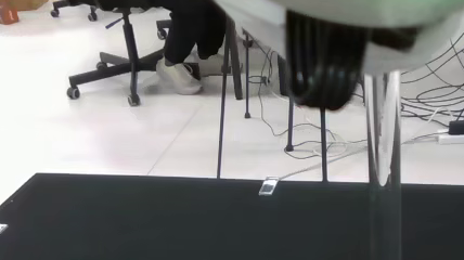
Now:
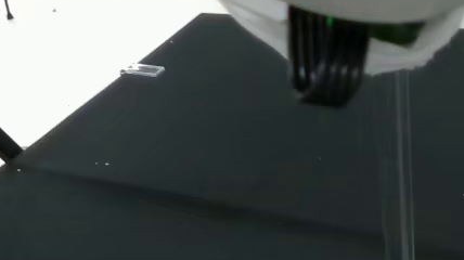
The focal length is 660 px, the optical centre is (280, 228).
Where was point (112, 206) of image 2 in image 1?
out of view
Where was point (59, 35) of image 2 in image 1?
out of view
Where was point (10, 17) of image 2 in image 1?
out of view
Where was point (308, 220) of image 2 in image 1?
out of view
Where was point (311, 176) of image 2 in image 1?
out of view
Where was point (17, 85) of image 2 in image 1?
out of view
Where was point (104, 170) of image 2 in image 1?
out of view
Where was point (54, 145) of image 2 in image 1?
out of view
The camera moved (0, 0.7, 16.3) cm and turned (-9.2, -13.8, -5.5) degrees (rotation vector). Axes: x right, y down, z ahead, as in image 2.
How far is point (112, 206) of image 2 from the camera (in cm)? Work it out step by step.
Match in image 1: out of view, so can't triangulate
Depth ≈ 52.2 cm
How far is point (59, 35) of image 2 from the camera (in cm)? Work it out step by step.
Match in image 1: out of view, so can't triangulate
Depth ≈ 271.1 cm
